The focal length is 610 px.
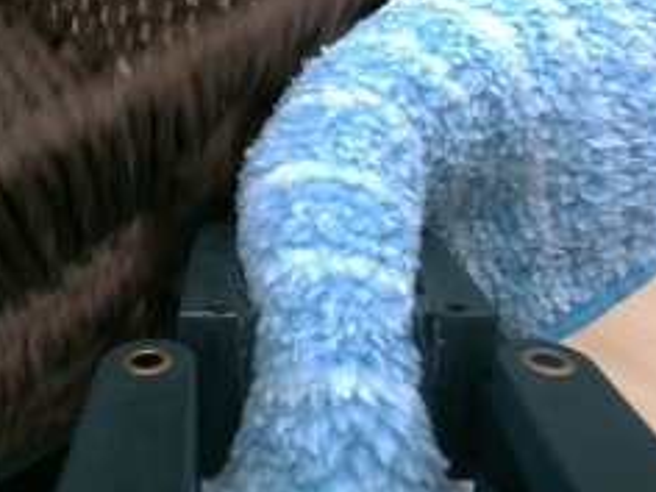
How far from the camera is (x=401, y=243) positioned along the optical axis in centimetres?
8.3

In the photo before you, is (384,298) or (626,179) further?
(626,179)

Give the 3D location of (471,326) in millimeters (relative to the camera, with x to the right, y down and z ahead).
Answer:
(17, 10, 78)

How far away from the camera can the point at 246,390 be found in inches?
3.00

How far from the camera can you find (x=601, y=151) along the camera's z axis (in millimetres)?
106

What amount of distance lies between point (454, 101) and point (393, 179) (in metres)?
0.017

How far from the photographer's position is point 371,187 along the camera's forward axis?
83 mm

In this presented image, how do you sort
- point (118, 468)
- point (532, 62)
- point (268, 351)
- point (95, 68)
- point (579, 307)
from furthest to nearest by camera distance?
point (95, 68), point (579, 307), point (532, 62), point (268, 351), point (118, 468)

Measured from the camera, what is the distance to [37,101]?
225 millimetres

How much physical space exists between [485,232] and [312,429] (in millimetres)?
62

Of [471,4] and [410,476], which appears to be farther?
[471,4]

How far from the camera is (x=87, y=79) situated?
0.238 m

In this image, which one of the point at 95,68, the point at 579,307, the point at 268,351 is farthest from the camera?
the point at 95,68

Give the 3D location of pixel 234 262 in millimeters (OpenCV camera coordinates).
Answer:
(-14, 2, 86)

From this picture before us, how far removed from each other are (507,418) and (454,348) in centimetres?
1.1

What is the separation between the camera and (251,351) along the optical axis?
7.7 centimetres

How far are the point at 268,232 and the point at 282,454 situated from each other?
0.028m

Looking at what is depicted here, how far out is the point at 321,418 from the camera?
6.8 cm

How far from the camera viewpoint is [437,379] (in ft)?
0.256

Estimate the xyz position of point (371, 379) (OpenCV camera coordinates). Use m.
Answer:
(0.005, 0.015, 0.071)

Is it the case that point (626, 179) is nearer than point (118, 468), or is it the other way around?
point (118, 468)

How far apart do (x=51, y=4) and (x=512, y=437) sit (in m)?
0.257

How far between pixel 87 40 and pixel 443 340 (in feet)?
0.729
